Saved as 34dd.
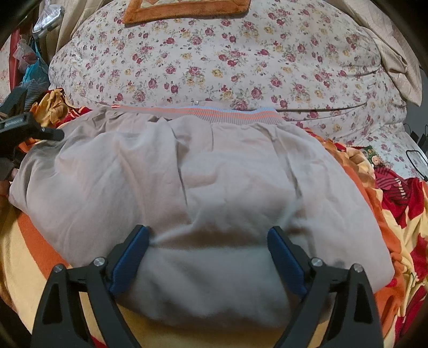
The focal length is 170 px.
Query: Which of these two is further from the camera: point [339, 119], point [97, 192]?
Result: point [339, 119]
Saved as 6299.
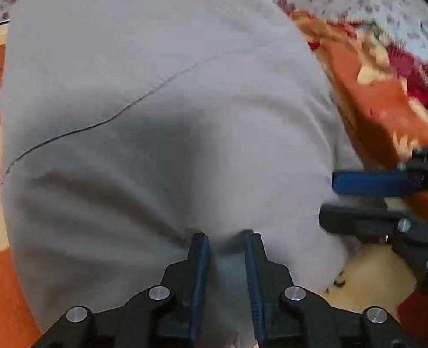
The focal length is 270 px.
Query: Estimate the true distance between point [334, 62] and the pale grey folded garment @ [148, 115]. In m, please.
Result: roughly 0.233 metres
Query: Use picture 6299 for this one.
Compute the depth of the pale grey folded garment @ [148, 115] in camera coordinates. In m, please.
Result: roughly 0.125 metres
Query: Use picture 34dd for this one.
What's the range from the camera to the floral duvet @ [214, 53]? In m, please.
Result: roughly 0.314 metres
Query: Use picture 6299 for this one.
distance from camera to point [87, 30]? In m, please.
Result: roughly 0.130 metres
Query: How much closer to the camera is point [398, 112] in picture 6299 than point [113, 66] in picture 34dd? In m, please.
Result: 0.072 metres
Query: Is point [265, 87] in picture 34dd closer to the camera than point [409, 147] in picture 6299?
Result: no
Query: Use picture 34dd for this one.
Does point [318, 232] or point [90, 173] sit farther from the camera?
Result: point [90, 173]
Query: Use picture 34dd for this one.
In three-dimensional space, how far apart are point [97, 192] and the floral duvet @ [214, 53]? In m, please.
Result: roughly 0.400 metres
